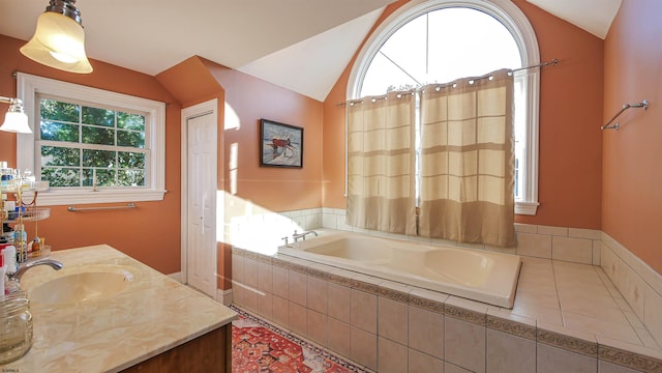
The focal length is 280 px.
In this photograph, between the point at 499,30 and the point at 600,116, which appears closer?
the point at 600,116

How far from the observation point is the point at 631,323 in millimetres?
1337

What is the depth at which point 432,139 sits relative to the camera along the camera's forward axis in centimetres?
276

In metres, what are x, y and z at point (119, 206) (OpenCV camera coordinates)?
(-2.03, 0.19, 2.69)

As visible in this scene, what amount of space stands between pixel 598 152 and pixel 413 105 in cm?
154

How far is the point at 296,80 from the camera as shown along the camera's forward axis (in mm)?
3254

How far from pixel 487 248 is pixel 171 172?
3.30 m

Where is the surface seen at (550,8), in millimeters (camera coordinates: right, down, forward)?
(1764, -1424, 2246)

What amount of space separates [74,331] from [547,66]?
3.29 m

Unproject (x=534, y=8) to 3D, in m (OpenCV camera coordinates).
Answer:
(1.73, -1.51, 2.38)

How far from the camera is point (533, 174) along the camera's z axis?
2.38 metres

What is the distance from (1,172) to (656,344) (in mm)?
3040

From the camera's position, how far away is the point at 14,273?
0.95 metres

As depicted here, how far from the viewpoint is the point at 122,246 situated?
2709 mm

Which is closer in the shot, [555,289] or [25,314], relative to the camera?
[25,314]

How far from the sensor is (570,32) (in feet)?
7.30

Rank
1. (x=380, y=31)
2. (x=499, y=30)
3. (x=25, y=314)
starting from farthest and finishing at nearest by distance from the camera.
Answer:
(x=380, y=31)
(x=499, y=30)
(x=25, y=314)

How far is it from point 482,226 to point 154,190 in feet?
10.7

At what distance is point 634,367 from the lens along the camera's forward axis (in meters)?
1.10

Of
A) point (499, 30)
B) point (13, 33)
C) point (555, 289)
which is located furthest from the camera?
point (499, 30)

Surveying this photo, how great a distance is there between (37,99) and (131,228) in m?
1.30

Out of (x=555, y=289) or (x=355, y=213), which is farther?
(x=355, y=213)

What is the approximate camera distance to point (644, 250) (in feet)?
4.39
